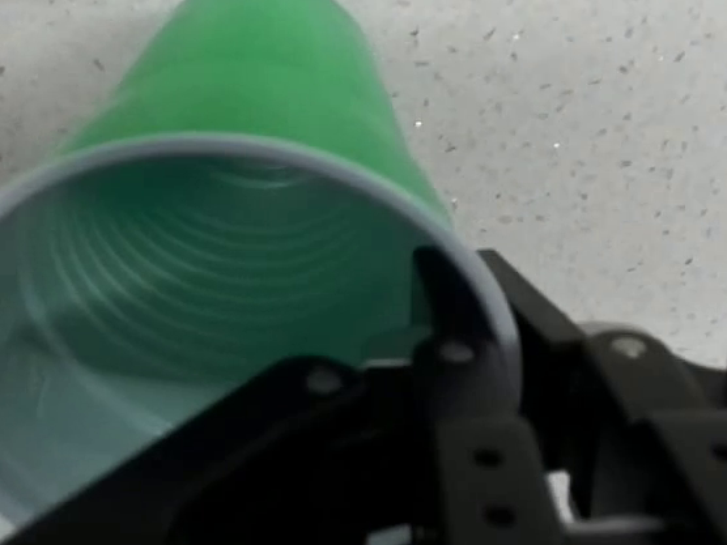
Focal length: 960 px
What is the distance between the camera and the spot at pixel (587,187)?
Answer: 12.5in
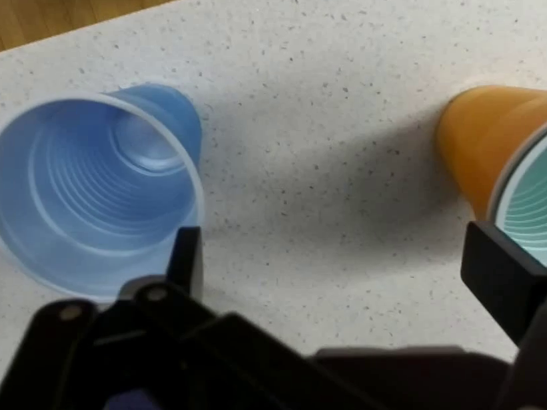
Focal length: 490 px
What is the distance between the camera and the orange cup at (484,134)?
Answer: 9.1in
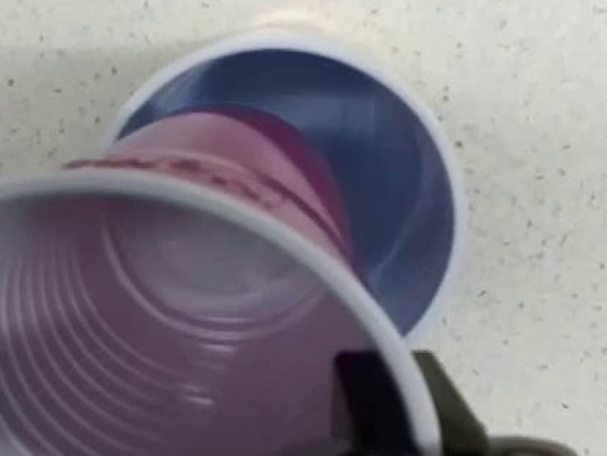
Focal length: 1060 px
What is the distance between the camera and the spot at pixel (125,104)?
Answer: 15.1in
